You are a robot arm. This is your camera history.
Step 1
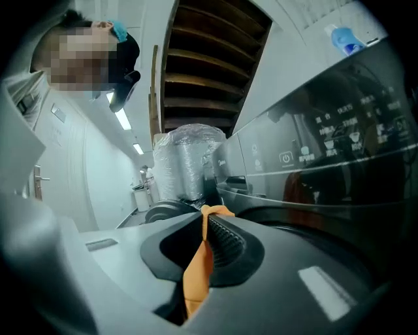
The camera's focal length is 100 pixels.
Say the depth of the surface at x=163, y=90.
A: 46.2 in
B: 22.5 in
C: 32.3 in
C
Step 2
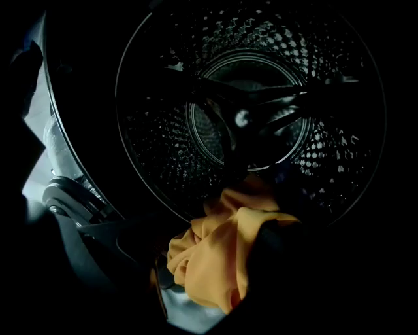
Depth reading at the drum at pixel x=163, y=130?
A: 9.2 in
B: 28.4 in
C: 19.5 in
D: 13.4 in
D
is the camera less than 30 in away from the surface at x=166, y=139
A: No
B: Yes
B
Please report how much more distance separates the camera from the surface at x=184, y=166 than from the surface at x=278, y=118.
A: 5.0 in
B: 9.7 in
A
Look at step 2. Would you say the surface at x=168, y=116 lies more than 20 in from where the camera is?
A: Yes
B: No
B
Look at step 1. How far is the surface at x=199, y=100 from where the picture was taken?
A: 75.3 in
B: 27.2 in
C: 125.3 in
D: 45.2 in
D
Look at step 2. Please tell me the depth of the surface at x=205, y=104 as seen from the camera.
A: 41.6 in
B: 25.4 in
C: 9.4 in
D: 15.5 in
D
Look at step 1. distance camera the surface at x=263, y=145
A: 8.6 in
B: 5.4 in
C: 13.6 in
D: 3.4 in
B
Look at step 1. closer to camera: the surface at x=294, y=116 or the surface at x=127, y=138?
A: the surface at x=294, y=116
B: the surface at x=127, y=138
A
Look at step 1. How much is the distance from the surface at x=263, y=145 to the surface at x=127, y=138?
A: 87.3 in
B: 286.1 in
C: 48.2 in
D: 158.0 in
D
